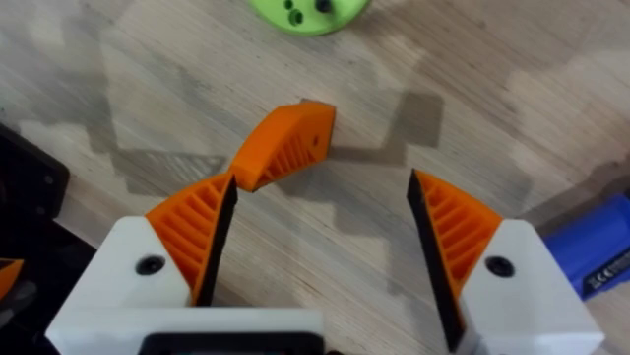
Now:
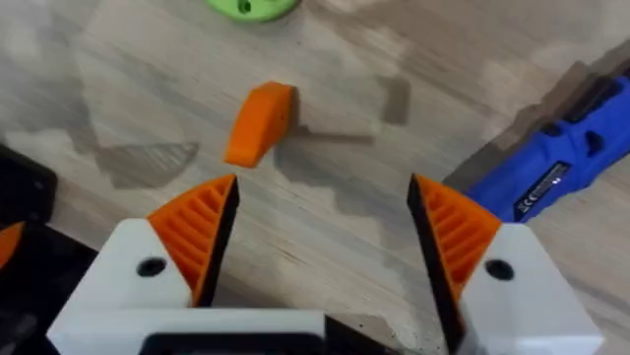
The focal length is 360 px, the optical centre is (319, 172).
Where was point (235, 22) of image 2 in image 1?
[283, 33]
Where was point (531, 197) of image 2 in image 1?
[606, 273]
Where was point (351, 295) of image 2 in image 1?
[371, 337]
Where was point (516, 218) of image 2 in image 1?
[584, 291]
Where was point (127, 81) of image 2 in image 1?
[155, 82]
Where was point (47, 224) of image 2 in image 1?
[54, 220]
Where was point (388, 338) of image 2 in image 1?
out of view
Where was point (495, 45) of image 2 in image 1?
[579, 89]
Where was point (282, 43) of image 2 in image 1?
[331, 60]
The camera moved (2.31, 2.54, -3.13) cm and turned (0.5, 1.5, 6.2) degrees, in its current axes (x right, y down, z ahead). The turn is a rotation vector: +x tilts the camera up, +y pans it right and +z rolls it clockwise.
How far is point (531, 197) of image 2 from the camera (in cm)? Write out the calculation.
Same point in image 1: (606, 273)
Lens distortion: small
Corrected for the turn = (606, 273) rotated by (-0.5, -1.5, -6.2) degrees = (601, 244)
Parallax in x = 601 - 531 = 70 px
Pixels from centre = 601 - 319 = 282 px
Depth = (focal length * move right - pixels from centre * move ahead) / parallax = (360 * 2.31 - 282 * (-3.13)) / 70 = (831.6 - (-882.66)) / 70 = 1714.26 / 70 = 24.5 cm
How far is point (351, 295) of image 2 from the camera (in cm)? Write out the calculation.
Same point in image 1: (371, 337)
Lens distortion: small
Corrected for the turn = (371, 337) rotated by (-0.5, -1.5, -6.2) degrees = (379, 334)
Parallax in y = 334 - 295 = 39 px
Pixels from centre = 334 - 172 = 162 px
Depth = (focal length * move down - pixels from centre * move ahead) / parallax = (360 * 2.54 - 162 * (-3.13)) / 39 = (914.4 - (-507.06)) / 39 = 1421.46 / 39 = 36.4 cm
